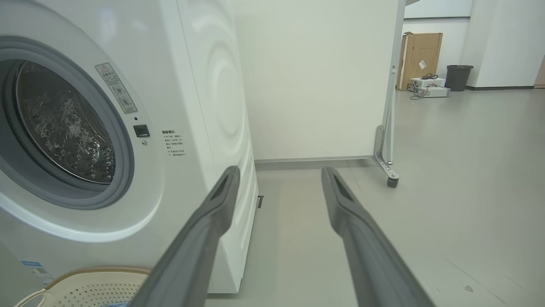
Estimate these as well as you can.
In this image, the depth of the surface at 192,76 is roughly 34.7 centimeters.
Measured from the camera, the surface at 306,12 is 82.8 centimeters away.
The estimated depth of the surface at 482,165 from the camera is 105.8 centimeters.
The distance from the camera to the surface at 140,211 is 44.8 centimeters.
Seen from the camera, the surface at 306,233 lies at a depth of 77.7 centimeters.
